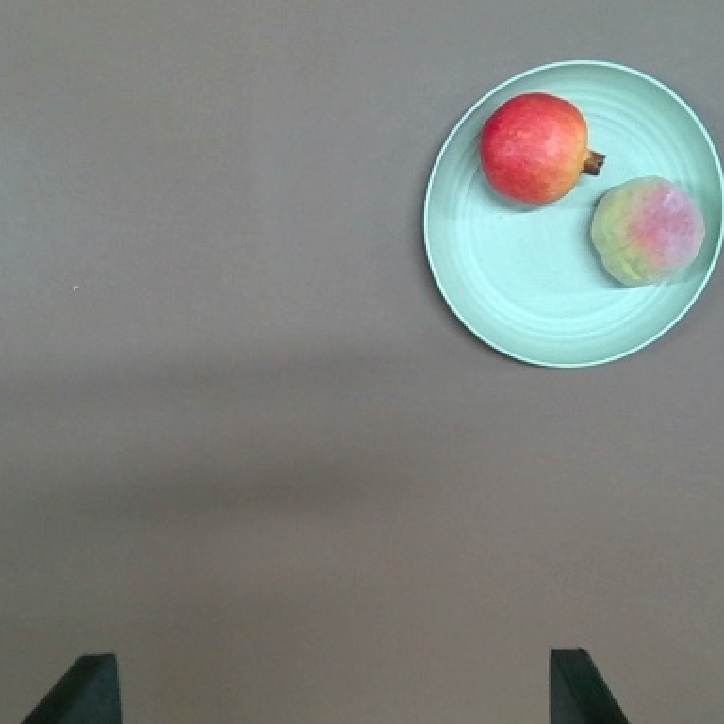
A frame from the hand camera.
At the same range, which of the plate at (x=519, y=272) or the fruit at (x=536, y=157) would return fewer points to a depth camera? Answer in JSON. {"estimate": "the fruit"}
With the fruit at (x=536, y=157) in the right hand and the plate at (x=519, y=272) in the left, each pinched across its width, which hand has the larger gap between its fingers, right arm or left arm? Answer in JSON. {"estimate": "left arm"}
